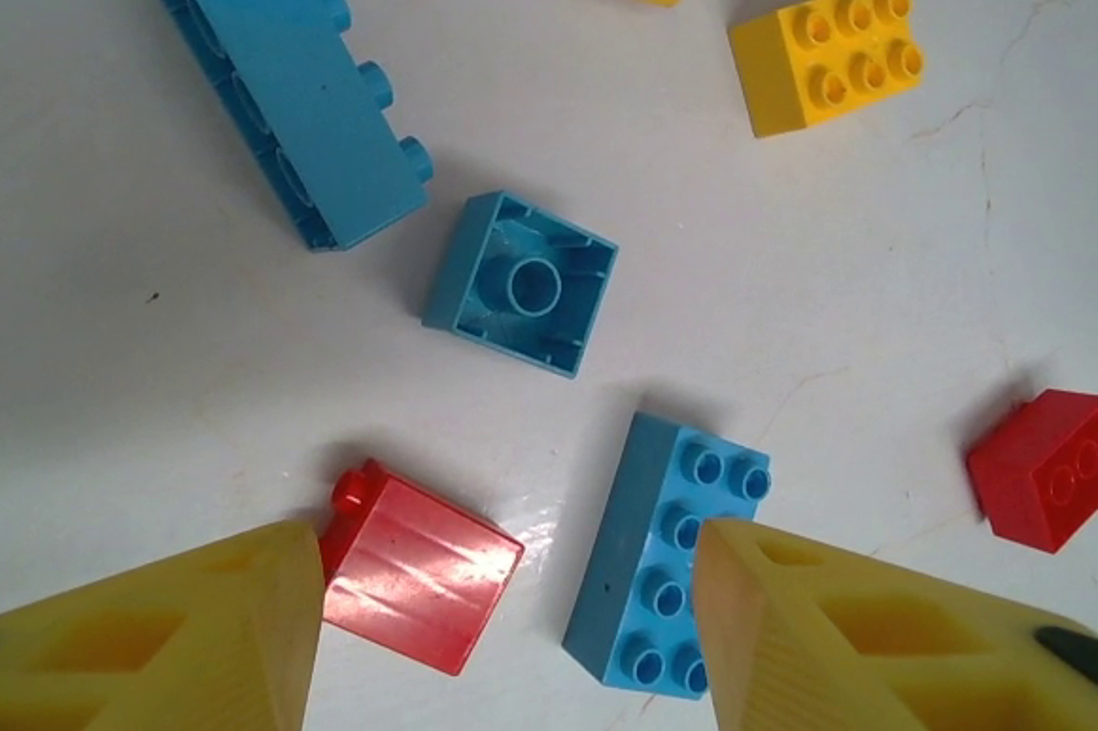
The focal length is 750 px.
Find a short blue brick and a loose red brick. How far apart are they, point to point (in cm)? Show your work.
Short blue brick: pixel (668, 577), depth ≈ 17.5 cm
Loose red brick: pixel (424, 563), depth ≈ 15.6 cm
Gap across the image ≈ 5.7 cm
Depth gap = 17.5 − 15.6 = 1.9 cm
Distance = √(gap across the image² + depth gap²) = √(5.7² + 1.9²) = 6.0 cm
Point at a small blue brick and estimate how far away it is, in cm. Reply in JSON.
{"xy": [518, 284], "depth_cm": 16.5}
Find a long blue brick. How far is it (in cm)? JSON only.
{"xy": [286, 95], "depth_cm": 12.8}
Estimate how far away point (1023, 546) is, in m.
0.267
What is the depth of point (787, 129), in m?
0.201
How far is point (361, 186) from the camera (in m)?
0.133
